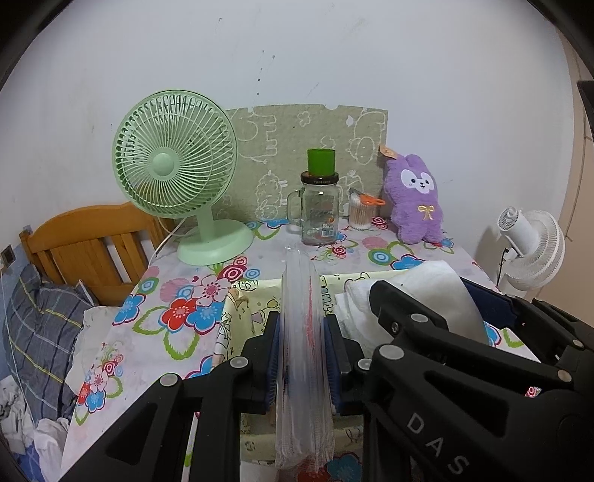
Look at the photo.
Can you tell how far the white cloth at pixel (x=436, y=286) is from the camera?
11.2 centimetres
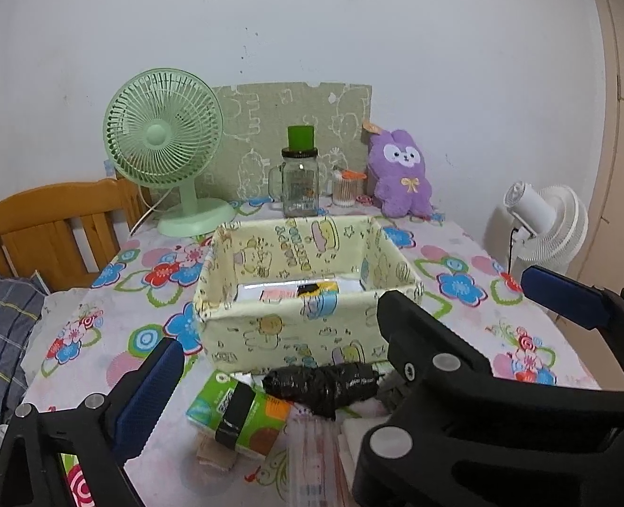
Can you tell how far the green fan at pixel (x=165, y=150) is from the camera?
41.3 centimetres
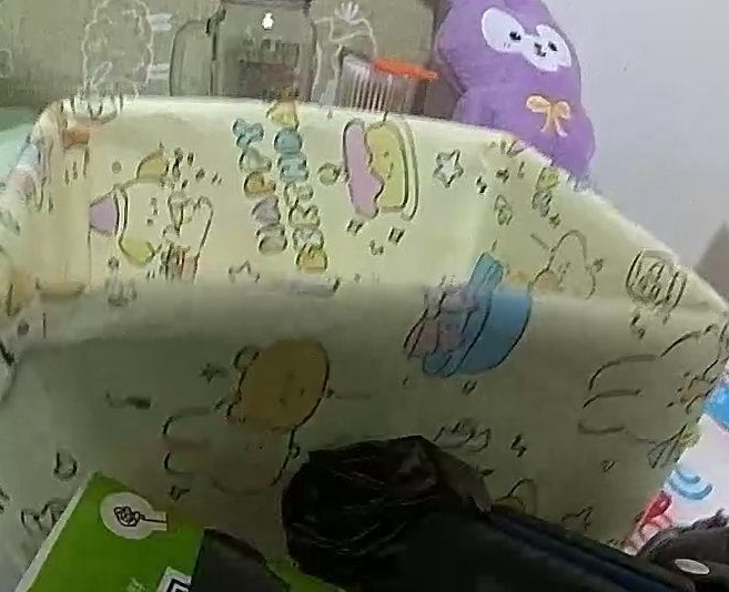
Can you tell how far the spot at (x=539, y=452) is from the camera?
17.5 centimetres
